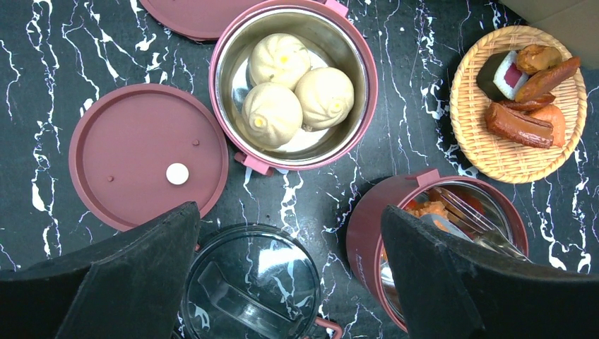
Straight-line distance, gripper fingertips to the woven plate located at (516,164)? 0.335m
